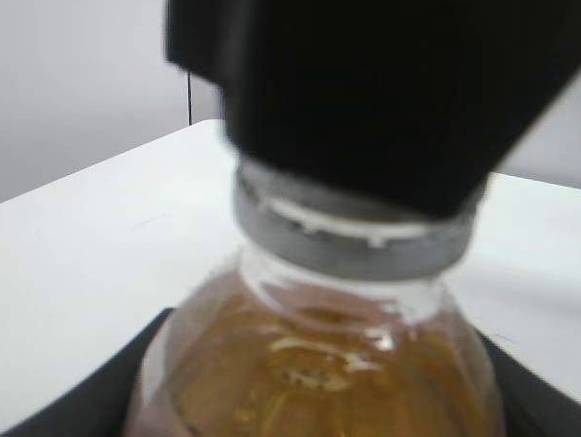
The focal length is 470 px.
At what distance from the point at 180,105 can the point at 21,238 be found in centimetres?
45.1

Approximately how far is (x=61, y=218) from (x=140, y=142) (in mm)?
336

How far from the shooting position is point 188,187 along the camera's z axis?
535mm

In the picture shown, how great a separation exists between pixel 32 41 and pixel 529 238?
1.956 feet

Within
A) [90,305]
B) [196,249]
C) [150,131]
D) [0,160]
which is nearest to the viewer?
[90,305]

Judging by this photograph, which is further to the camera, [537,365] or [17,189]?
[17,189]

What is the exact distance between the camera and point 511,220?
0.50m

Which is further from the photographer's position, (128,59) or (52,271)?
(128,59)

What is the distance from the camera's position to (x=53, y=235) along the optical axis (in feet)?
1.39

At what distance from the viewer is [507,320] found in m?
0.36

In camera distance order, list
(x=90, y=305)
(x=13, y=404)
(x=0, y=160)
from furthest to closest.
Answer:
(x=0, y=160) → (x=90, y=305) → (x=13, y=404)

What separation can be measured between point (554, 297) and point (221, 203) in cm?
32.1

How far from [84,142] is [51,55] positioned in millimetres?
126

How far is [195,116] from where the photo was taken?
0.83 meters

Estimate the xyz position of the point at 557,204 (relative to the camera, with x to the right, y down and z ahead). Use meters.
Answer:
(0.307, -0.016, 0.546)

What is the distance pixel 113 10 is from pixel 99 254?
400 millimetres

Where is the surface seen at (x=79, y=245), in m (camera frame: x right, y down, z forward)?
(-0.181, 0.023, 0.414)

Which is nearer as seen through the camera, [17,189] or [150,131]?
[17,189]

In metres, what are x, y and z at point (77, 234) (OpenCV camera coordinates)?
(-0.189, 0.014, 0.428)

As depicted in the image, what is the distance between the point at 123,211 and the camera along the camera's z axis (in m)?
0.47

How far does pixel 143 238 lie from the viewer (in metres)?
0.43

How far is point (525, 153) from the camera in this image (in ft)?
2.06

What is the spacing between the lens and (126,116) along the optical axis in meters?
0.72
